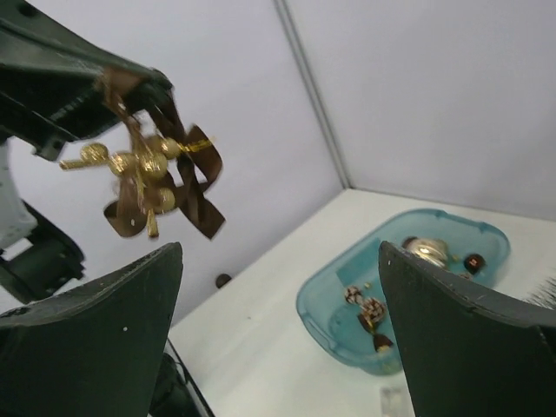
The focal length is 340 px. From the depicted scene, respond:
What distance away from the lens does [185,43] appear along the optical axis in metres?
0.818

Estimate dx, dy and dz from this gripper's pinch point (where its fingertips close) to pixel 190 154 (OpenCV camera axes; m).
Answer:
(-0.053, -0.050, 0.051)

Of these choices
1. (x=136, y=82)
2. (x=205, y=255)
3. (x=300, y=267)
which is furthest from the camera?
(x=205, y=255)

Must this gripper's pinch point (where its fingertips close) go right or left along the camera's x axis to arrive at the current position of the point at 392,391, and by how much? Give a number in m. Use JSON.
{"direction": "right", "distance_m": 0.169}

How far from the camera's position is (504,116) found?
646 mm

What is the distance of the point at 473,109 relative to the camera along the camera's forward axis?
68.4 centimetres

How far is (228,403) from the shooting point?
61.7 centimetres

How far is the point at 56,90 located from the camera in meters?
0.193

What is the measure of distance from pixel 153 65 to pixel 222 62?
176 mm

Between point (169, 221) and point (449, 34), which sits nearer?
point (449, 34)

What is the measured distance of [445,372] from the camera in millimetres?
88

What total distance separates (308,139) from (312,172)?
105 millimetres

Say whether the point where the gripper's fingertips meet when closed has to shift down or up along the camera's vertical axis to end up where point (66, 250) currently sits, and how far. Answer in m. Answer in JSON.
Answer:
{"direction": "down", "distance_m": 0.040}

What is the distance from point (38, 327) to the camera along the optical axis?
6.2 cm

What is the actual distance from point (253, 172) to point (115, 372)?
908 mm

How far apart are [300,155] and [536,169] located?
60.4 centimetres

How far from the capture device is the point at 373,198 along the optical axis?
3.350 ft

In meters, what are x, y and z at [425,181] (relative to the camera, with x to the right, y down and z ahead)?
(0.379, -0.078, 0.894)

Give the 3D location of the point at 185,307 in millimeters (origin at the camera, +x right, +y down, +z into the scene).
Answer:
(-270, 270, 949)

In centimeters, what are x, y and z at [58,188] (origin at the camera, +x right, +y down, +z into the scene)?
(-49.0, -4.7, 73.8)

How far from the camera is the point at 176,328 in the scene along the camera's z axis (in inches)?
34.34

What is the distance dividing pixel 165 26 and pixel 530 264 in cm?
91.0

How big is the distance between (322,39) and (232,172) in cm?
42.6

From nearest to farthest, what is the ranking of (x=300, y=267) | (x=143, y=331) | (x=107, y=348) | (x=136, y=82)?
(x=107, y=348) < (x=143, y=331) < (x=136, y=82) < (x=300, y=267)

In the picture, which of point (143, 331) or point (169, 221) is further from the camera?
point (169, 221)

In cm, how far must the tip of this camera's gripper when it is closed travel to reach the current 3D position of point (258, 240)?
89.1

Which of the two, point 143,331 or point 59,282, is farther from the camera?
point 59,282
